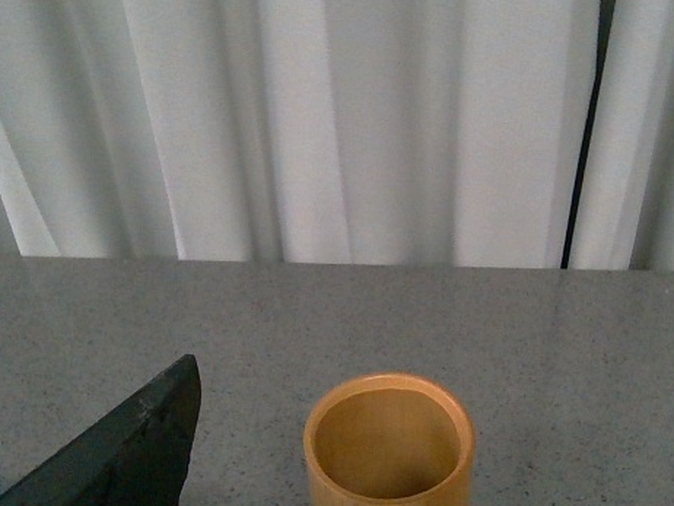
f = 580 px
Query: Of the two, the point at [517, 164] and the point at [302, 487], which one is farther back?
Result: the point at [517, 164]
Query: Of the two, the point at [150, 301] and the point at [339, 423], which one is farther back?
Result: the point at [150, 301]
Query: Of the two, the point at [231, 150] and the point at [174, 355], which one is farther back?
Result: the point at [231, 150]
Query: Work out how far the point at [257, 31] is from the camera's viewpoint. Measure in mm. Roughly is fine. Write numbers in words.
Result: five hundred sixty-four millimetres
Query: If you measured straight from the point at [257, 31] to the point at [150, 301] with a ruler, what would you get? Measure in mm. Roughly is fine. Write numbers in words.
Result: two hundred ninety-four millimetres
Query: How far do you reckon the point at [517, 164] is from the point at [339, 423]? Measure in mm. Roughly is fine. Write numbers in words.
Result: three hundred sixty-seven millimetres
